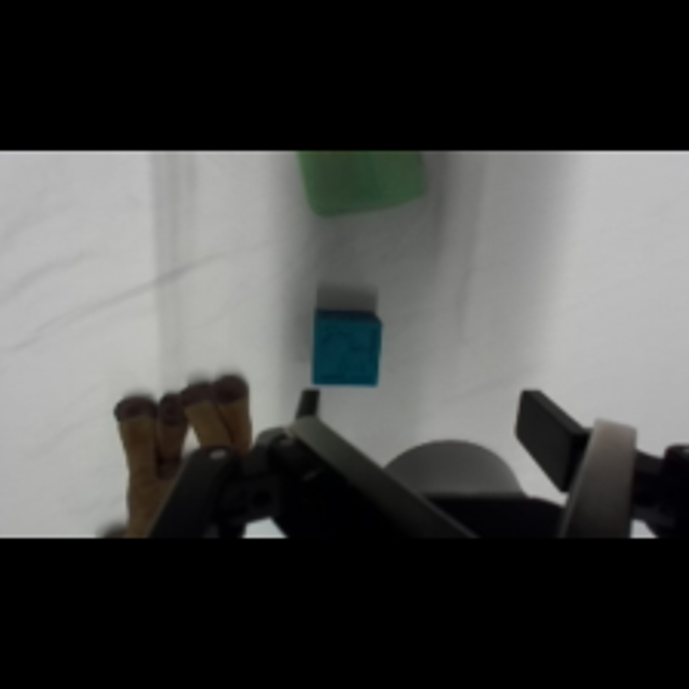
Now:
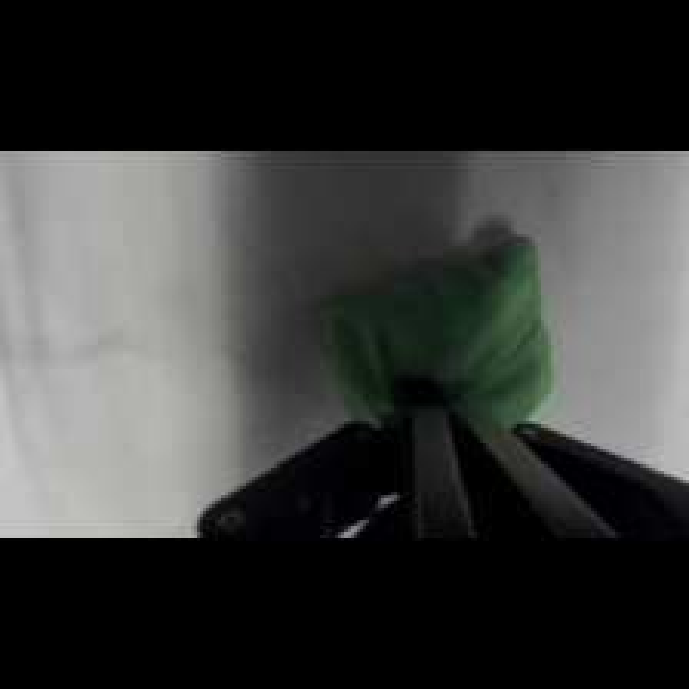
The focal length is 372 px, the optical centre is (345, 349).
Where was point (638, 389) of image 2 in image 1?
[481, 205]
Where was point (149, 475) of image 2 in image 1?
[192, 218]
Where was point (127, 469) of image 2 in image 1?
[181, 212]
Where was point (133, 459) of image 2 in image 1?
[185, 207]
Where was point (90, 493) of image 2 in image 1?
[160, 224]
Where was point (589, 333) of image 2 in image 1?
[451, 165]
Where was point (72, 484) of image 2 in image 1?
[151, 217]
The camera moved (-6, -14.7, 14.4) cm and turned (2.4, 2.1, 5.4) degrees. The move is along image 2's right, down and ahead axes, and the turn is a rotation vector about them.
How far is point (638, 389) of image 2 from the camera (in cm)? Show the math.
Match in image 1: (481, 205)
Lens distortion: small
With the camera's turn undone = (481, 205) rotated by (-2.4, -2.1, -5.4) degrees = (451, 213)
Shift in x = 451 − 638 = -187 px
Pixels from centre = 451 − 345 = 106 px
Depth = (focal length × move right − pixels from centre × move ahead) ÷ shift = (372 × (-6) − 106 × 14.4) ÷ (-187) = (-2232 − 1526.4) ÷ (-187) = -3758.4 ÷ (-187) = 20.1 cm
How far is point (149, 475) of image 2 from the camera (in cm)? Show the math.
Match in image 1: (192, 218)
Lens distortion: small
With the camera's turn undone = (192, 218) rotated by (-2.4, -2.1, -5.4) degrees = (167, 249)
Shift in y = 249 − 475 = -226 px
Pixels from centre = 249 − 349 = -100 px
Depth = (focal length × move down − pixels from centre × move ahead) ÷ shift = (372 × (-14.7) − (-100) × 14.4) ÷ (-226) = (-5468.4 − (-1440)) ÷ (-226) = -4028.4 ÷ (-226) = 17.8 cm
